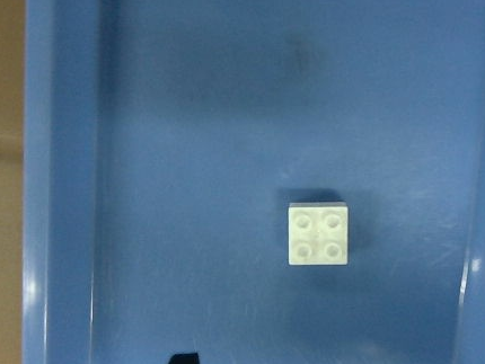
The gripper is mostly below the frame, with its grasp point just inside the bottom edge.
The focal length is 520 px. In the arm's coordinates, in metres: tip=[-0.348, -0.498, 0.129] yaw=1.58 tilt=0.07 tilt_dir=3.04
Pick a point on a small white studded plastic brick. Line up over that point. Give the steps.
Small white studded plastic brick: at (317, 224)
Where the gripper would land: (345, 265)
Offset right in the image ~ -0.014 m
Offset up in the image ~ 0.023 m
Image right, in the arm's axes = (cos(yaw), sin(yaw)) = (cos(1.58), sin(1.58)) = (-0.009, 1.000)
Image up, in the arm's axes = (-sin(yaw), cos(yaw)) = (-1.000, -0.009)
Move = offset right * image right + offset up * image up = -0.014 * (-0.009, 1.000) + 0.023 * (-1.000, -0.009) = (-0.023, -0.014) m
Target = tip + move = (-0.348, -0.498) + (-0.023, -0.014) = (-0.371, -0.512) m
Length of the move = sqrt((-0.023)**2 + (-0.014)**2) = 0.027 m
Lined up before the move (within 0.02 m)? 0.027 >= 0.02, so no
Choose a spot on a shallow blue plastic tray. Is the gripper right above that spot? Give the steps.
Shallow blue plastic tray: at (240, 59)
Where the gripper would land: (345, 265)
Offset right in the image ~ -0.055 m
Offset up in the image ~ 0.116 m
Image right, in the arm's axes = (cos(yaw), sin(yaw)) = (cos(1.58), sin(1.58)) = (-0.009, 1.000)
Image up, in the arm's axes = (-sin(yaw), cos(yaw)) = (-1.000, -0.009)
Move = offset right * image right + offset up * image up = -0.055 * (-0.009, 1.000) + 0.116 * (-1.000, -0.009) = (-0.116, -0.056) m
Target = tip + move = (-0.348, -0.498) + (-0.116, -0.056) = (-0.464, -0.554) m
Length of the move = sqrt((-0.116)**2 + (-0.056)**2) = 0.129 m
Lined up (within 0.02 m)? 0.129 >= 0.02, so no
